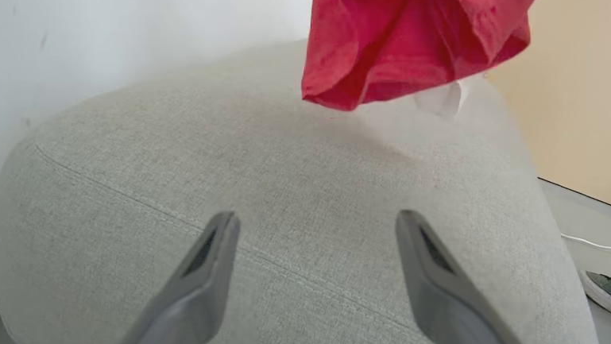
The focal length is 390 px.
[request] Can you measure the surface at (x=12, y=330) to the seat at (x=314, y=158)? [centimeters]
[reply] 34 cm
[request] How far is the seat at (x=314, y=158) from me, looking through this camera? [centimeters]
[reply] 36 cm
[request] If I'm looking through this camera, how far away is the surface at (x=534, y=283)? [centimeters]
[reply] 30 cm
[request] What's the z-distance of the surface at (x=353, y=160) from the camera? [centimeters]
[reply] 37 cm
[request] Q: distance between the surface at (x=353, y=160) and the surface at (x=385, y=177)? [centimeters]
[reply] 3 cm
